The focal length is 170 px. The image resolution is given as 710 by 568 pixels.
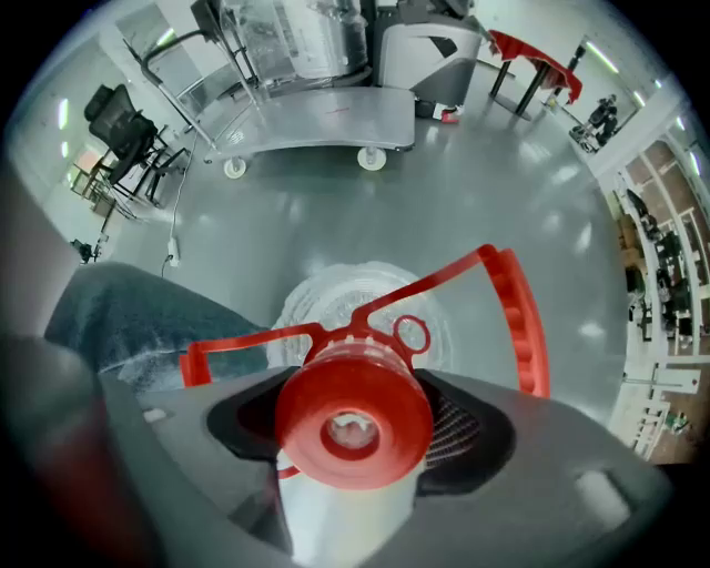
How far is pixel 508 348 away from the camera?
56.0 cm

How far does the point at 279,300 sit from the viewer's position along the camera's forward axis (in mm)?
604

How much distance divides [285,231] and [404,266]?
504 mm

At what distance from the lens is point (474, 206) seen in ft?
2.04

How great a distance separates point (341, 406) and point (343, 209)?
27.56 inches

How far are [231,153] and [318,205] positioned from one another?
0.56 m

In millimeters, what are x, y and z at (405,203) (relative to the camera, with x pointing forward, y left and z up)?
(643, -202, 354)

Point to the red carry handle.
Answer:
[521,311]

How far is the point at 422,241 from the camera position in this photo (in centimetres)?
60.8

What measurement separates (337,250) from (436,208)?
45.4 centimetres

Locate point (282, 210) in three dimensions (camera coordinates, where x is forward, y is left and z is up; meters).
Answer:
(0.678, 0.336, 0.351)

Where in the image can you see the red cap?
(352, 416)

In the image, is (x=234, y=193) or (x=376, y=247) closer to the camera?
(x=376, y=247)

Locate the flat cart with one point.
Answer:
(323, 121)

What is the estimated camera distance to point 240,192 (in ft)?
2.39

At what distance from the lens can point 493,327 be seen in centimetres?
57.5

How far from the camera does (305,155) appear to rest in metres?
0.74

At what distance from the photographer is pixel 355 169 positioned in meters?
0.69
